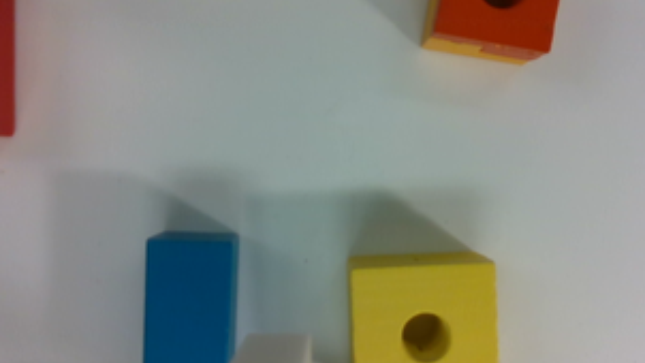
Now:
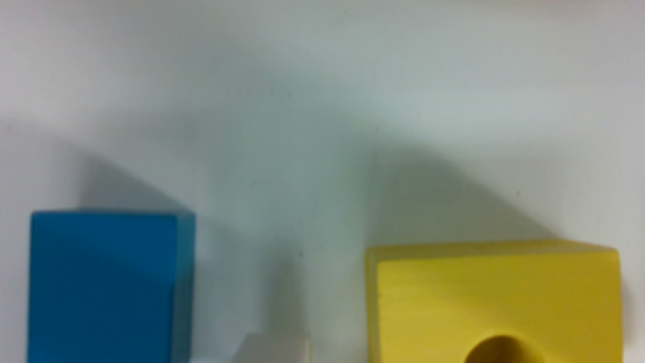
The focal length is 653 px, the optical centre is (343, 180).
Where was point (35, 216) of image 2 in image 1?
[149, 242]
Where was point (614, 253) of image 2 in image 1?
[492, 264]
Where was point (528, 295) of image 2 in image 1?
[441, 289]
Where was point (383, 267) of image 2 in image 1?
[354, 273]
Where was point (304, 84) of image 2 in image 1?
[308, 151]
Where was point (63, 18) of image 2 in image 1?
[153, 109]
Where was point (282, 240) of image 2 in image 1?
[294, 251]
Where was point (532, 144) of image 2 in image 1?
[455, 190]
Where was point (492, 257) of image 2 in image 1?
[420, 267]
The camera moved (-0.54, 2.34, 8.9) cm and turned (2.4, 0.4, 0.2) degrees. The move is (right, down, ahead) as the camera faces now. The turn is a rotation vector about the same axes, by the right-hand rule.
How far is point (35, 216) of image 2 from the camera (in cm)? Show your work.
Match in image 1: (149, 242)
Lens distortion: small
With the camera's turn undone = (149, 242) rotated by (-2.4, -0.4, -0.2) degrees = (143, 271)
Shift in x = 143 - 35 = 108 px
Pixels from centre = 143 - 343 = -200 px
Depth = (focal length * move right - pixels from centre * move ahead) / shift = (653 * (-0.54) - (-200) * 8.9) / 108 = (-352.62 - (-1780)) / 108 = 1427.38 / 108 = 13.2 cm
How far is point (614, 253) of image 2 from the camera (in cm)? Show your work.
Match in image 1: (492, 264)
Lens distortion: small
With the camera's turn undone = (492, 264) rotated by (-2.4, -0.4, -0.2) degrees = (488, 291)
Shift in x = 488 - 614 = -126 px
Pixels from centre = 488 - 343 = 145 px
Depth = (focal length * move right - pixels from centre * move ahead) / shift = (653 * (-0.54) - 145 * 8.9) / (-126) = (-352.62 - 1290.5) / (-126) = -1643.12 / (-126) = 13.0 cm
